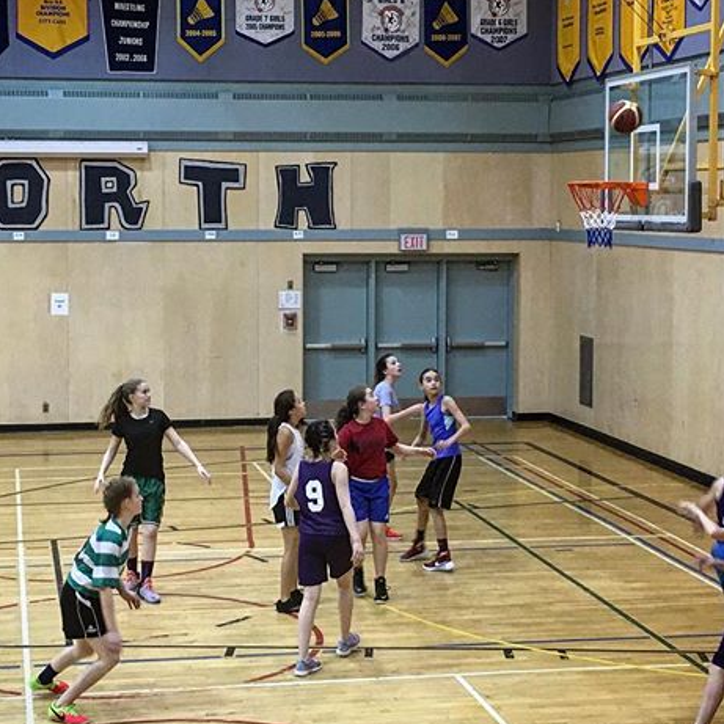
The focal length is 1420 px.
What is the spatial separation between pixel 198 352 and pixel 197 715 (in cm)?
1312

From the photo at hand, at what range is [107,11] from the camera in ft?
71.1

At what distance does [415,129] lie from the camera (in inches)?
895

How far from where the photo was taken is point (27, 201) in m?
21.8

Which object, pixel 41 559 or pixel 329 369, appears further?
pixel 329 369

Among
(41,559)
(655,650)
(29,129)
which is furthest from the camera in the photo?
(29,129)

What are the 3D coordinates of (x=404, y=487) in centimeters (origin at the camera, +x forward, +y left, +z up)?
(1793, -53, -158)

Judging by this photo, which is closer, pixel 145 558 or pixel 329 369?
pixel 145 558

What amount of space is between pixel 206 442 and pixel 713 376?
773 cm

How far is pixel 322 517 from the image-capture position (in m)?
10.3

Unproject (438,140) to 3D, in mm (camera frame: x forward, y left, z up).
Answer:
(22871, -1242, 3574)

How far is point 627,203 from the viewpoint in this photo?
15.6m

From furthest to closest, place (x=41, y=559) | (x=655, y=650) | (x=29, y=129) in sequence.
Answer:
(x=29, y=129) → (x=41, y=559) → (x=655, y=650)

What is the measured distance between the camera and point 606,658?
11.0 metres

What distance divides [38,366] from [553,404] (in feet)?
27.3

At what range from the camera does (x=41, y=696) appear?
1001 cm

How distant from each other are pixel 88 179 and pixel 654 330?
8.91 metres

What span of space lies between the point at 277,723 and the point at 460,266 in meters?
14.6

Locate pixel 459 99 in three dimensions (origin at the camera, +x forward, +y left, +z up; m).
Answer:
(22.87, -1.57, 4.24)

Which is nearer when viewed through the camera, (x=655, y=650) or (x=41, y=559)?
(x=655, y=650)

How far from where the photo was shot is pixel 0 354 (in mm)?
21939

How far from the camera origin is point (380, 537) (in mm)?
12058

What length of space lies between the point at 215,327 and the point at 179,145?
2917mm
